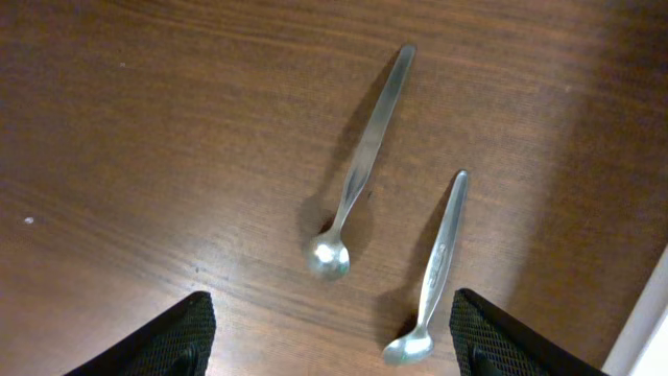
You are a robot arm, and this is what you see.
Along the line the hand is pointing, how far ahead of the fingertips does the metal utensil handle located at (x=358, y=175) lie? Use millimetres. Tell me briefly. Close to 98 millimetres.
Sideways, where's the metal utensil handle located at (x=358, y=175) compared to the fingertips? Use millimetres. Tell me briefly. My estimate is 13 millimetres to the right.
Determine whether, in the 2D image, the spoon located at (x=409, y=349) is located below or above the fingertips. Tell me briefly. The spoon located at (x=409, y=349) appears below the fingertips in the 2D image.
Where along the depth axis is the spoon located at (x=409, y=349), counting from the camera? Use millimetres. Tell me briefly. Approximately 201 millimetres.
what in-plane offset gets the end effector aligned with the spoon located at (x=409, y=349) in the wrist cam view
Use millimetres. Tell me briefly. Go 45 millimetres to the right and 103 millimetres down.
